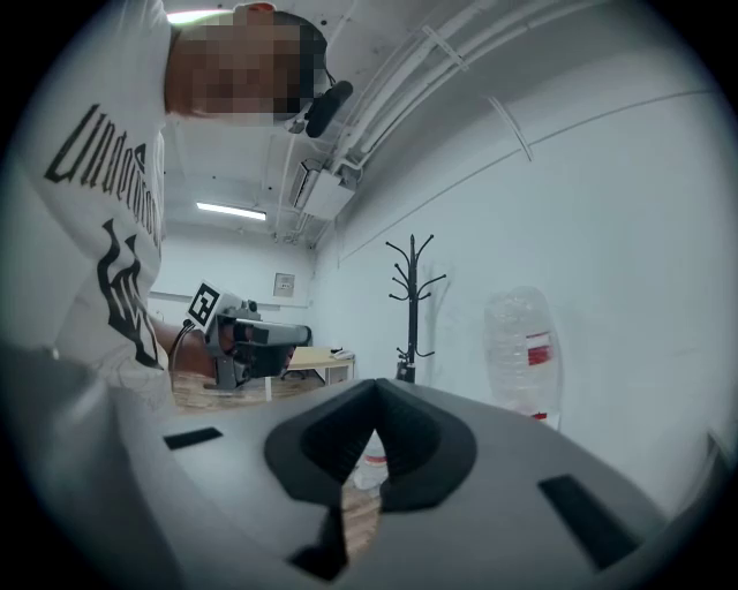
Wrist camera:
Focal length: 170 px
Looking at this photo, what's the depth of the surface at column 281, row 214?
It's roughly 3.23 metres from the lens.
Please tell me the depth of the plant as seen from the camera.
I don't see any plant in this image.
